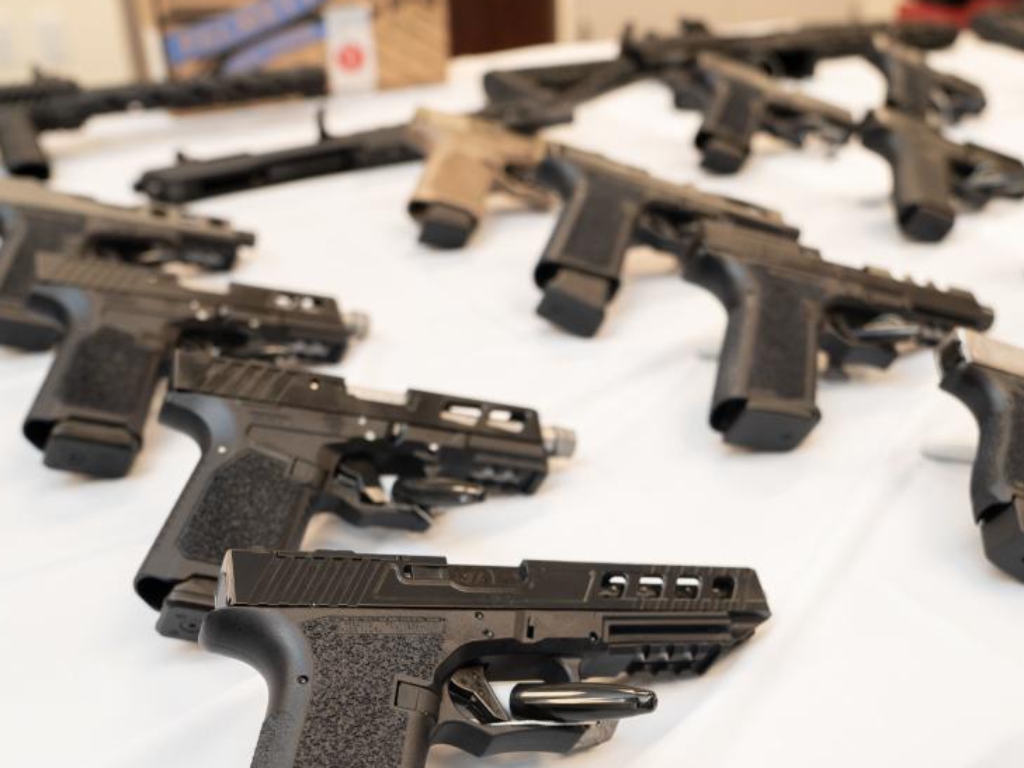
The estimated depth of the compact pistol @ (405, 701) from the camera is 0.386m.
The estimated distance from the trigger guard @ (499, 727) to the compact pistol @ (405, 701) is 0.033m.
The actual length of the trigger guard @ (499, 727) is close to 0.057m.
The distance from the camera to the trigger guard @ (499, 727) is 0.401m.
